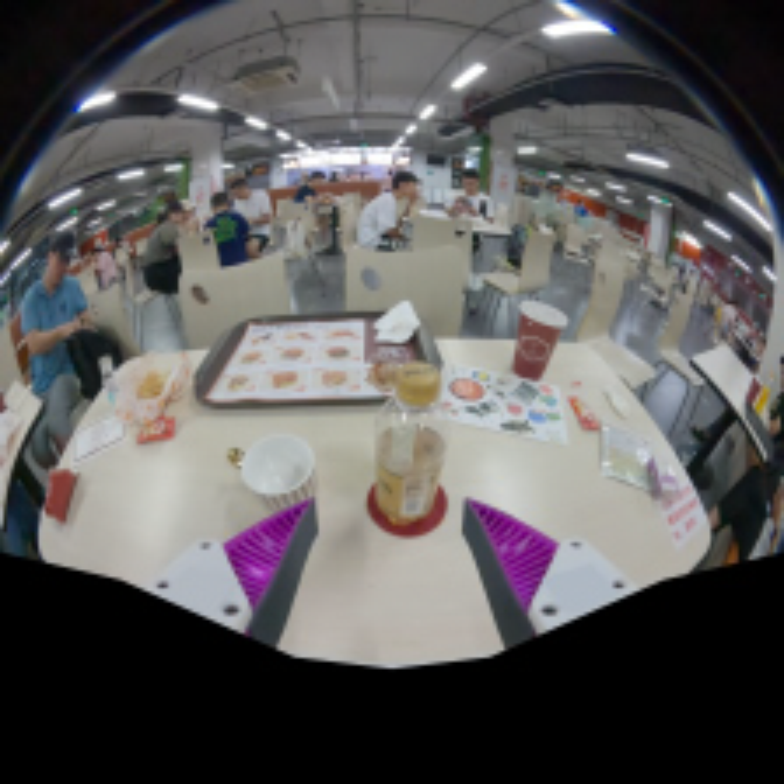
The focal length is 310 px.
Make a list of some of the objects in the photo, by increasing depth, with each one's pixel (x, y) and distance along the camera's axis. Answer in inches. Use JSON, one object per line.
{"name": "clear plastic bottle", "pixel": [411, 428], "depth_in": 8.4}
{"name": "red round coaster", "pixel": [435, 516], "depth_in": 12.2}
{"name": "white paper cup", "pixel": [278, 470], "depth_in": 12.9}
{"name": "clear plastic packet", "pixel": [624, 456], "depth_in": 14.3}
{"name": "red sauce packet", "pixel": [162, 428], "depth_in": 14.8}
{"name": "food wrapper", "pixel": [148, 383], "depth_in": 16.1}
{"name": "red paper cup", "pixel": [540, 327], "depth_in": 17.6}
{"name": "red sauce packet", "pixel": [579, 407], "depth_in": 17.9}
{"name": "colorful printed paper sheet", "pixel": [491, 400], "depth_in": 18.4}
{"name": "colorful printed paper sheet", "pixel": [316, 358], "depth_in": 20.8}
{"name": "brown serving tray", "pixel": [421, 348], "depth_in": 21.1}
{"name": "crumpled white napkin", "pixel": [400, 323], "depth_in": 23.3}
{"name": "beige chair", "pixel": [211, 302], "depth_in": 28.6}
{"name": "beige chair", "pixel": [376, 278], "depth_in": 30.2}
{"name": "beige chair", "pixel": [607, 288], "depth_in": 45.7}
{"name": "beige chair", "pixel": [197, 250], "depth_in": 63.7}
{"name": "beige chair", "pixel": [537, 260], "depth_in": 65.4}
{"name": "beige chair", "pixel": [575, 243], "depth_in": 140.7}

